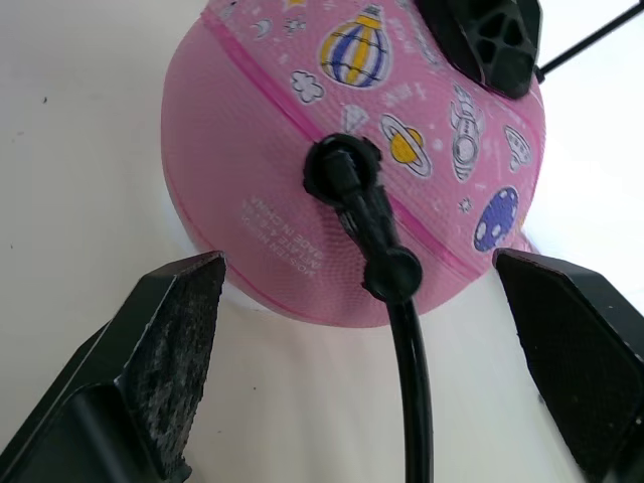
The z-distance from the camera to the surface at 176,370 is 7 centimeters.
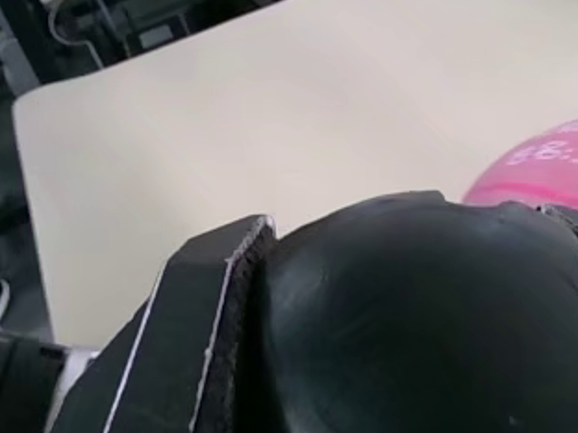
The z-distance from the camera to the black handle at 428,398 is 6 centimeters.
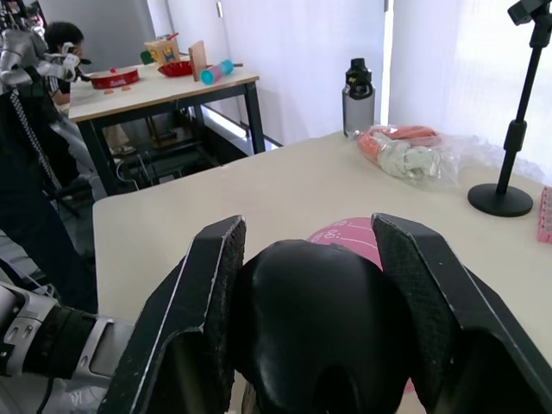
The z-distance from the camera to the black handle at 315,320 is 6 centimeters.
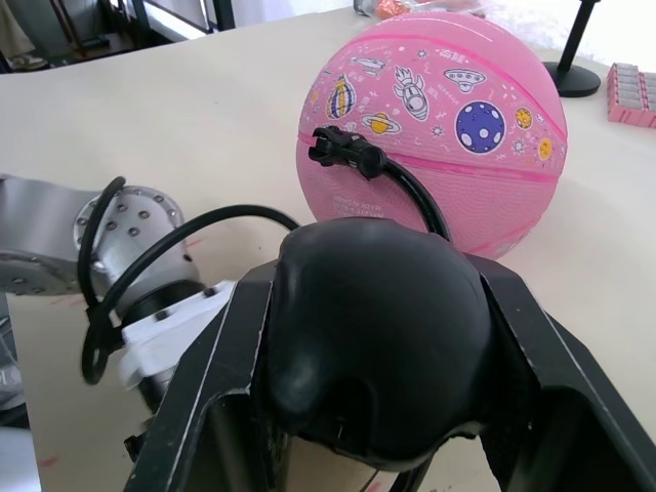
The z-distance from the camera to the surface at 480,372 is 6 centimeters.
